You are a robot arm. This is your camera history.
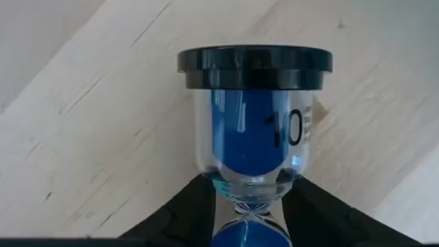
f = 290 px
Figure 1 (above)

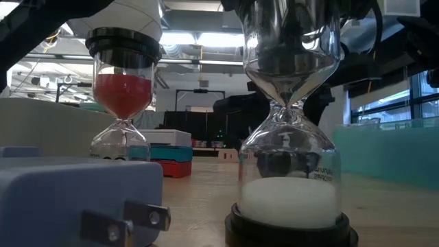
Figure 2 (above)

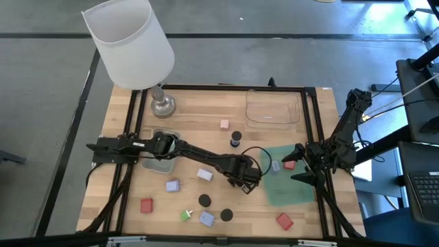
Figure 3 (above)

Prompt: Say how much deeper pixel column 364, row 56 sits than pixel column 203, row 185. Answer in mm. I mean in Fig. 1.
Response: Approximately 30 millimeters

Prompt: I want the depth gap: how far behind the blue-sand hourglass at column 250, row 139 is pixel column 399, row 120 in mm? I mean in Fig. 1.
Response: Approximately 41 millimeters

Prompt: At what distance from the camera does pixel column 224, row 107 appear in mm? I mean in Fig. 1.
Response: Approximately 82 millimeters

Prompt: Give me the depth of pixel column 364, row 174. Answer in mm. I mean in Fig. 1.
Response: Approximately 124 millimeters

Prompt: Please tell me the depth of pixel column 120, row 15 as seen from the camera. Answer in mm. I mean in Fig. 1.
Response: Approximately 111 millimeters

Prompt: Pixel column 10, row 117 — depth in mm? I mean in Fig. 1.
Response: Approximately 112 millimeters

